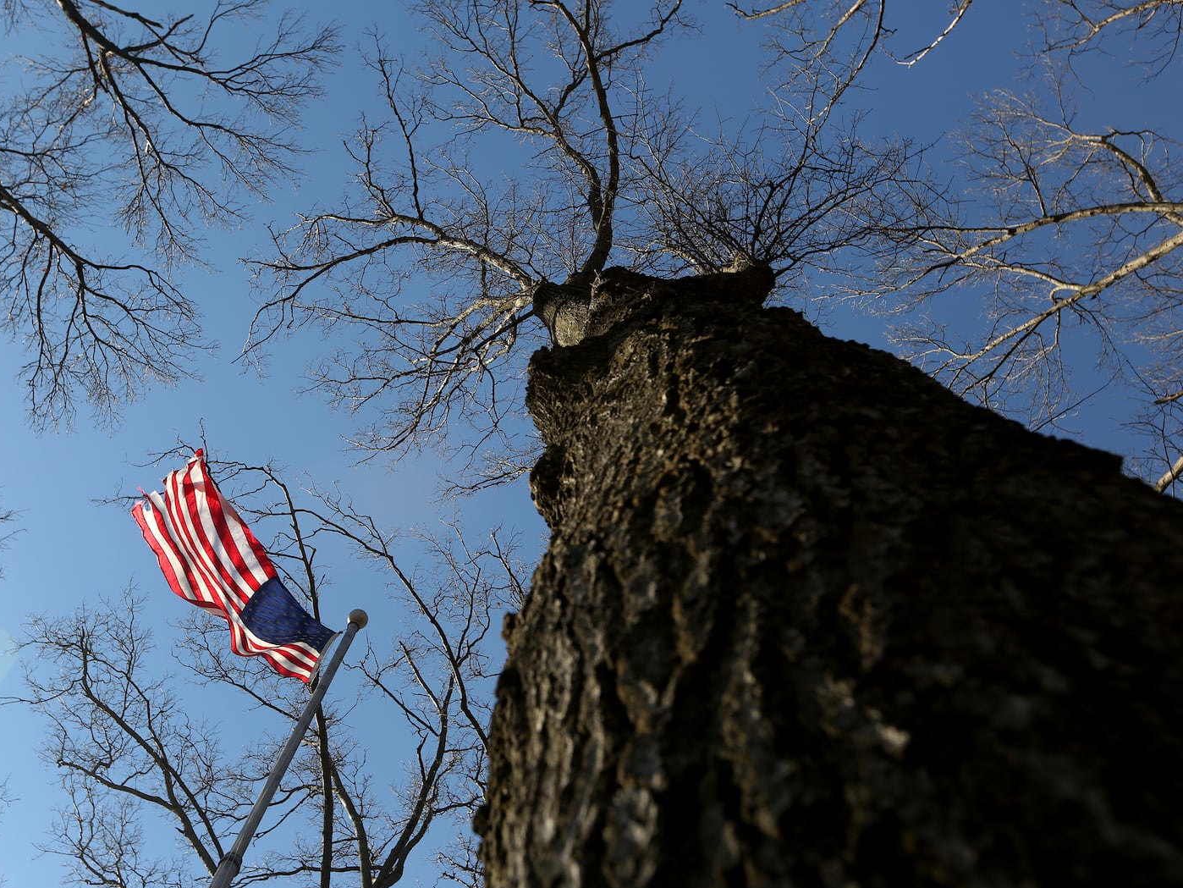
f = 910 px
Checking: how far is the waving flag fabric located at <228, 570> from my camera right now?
467.9 centimetres
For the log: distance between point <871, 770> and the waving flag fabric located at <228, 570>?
392.0 centimetres
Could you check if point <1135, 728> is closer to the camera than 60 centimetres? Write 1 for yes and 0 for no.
0
